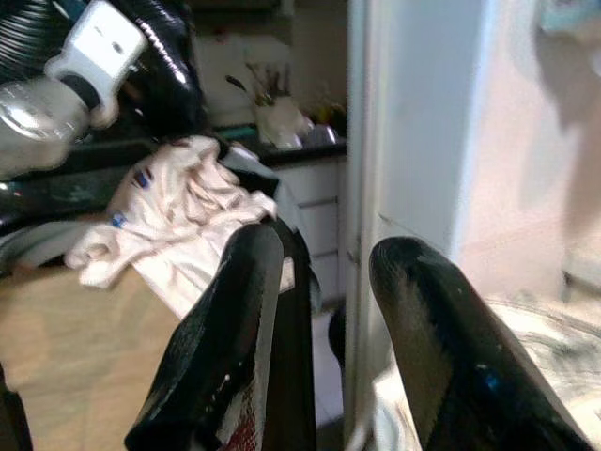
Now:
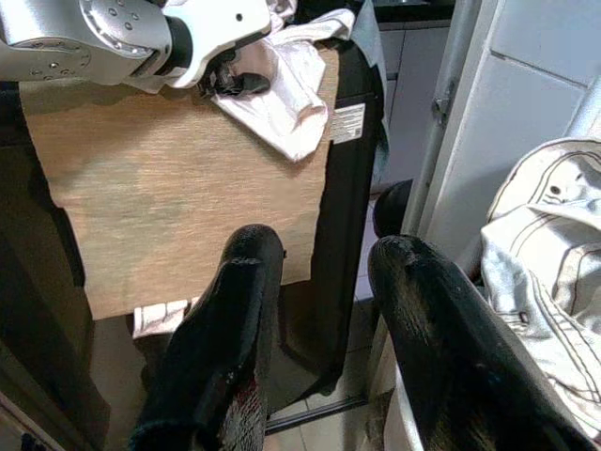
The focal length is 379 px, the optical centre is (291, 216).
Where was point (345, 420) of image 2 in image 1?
out of view
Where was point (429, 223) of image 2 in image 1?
[366, 349]
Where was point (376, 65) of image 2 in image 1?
[297, 230]
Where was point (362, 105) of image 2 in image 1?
[292, 263]
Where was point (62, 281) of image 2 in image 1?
out of view
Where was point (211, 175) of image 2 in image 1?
[160, 338]
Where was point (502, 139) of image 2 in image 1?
hidden
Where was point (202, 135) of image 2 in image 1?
[150, 307]
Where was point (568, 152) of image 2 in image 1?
hidden
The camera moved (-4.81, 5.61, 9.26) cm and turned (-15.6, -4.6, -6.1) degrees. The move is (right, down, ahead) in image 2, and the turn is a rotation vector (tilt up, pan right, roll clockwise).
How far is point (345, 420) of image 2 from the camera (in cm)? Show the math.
Same point in image 1: out of view, so can't triangulate
Depth ≈ 95.0 cm
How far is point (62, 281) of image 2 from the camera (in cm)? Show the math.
Same point in image 1: out of view, so can't triangulate
Depth ≈ 53.6 cm
